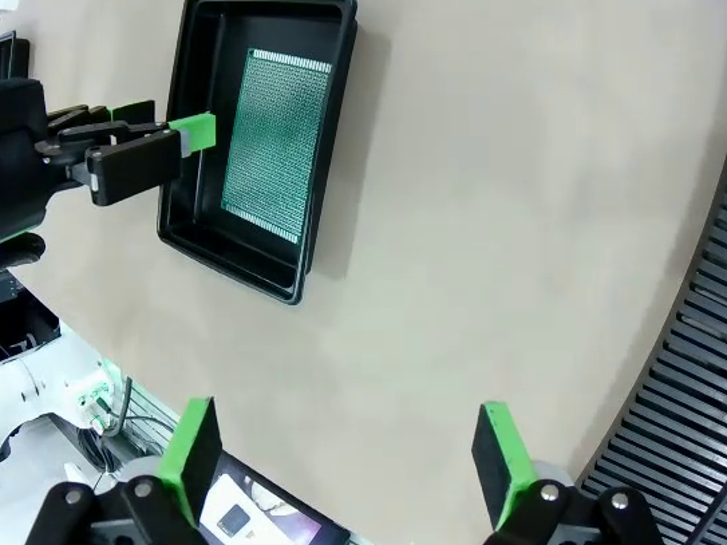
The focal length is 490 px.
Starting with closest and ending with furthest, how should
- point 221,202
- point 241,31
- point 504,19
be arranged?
point 504,19 < point 241,31 < point 221,202

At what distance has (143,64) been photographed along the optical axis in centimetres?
36.0

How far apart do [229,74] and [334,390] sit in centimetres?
24.0

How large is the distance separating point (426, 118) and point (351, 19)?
0.068 meters

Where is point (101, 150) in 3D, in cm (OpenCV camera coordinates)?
(-13.6, -6.4, 21.7)

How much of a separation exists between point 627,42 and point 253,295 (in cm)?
29.9

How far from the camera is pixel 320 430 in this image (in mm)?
355

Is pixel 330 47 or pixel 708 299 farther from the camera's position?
pixel 330 47

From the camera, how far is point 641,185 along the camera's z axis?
8.13 inches

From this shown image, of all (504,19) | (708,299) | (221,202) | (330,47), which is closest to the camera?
(708,299)

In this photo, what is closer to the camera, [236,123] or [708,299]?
[708,299]

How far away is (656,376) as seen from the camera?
0.207 m

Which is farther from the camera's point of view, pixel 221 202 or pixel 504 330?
pixel 221 202

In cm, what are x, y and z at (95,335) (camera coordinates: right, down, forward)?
(-32.5, 7.6, 51.6)

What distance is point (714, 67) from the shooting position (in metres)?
0.171

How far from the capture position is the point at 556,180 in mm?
229

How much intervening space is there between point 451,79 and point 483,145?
0.040 meters

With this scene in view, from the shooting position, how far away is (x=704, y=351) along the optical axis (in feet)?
0.622

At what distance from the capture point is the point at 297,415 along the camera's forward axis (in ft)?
1.196

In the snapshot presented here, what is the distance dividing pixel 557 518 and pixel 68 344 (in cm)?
88.9

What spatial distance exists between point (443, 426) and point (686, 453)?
0.509 feet

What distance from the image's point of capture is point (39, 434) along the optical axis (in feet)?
9.667

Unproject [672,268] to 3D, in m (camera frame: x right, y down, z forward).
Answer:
(0.157, -0.002, 0.207)
